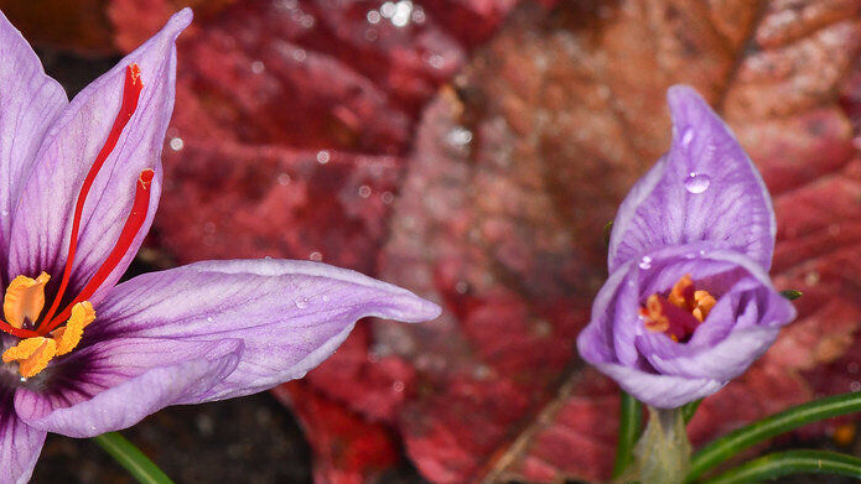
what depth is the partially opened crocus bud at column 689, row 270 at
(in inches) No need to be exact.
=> The range from the camera to the partially opened crocus bud at column 689, row 270 is 6 inches.
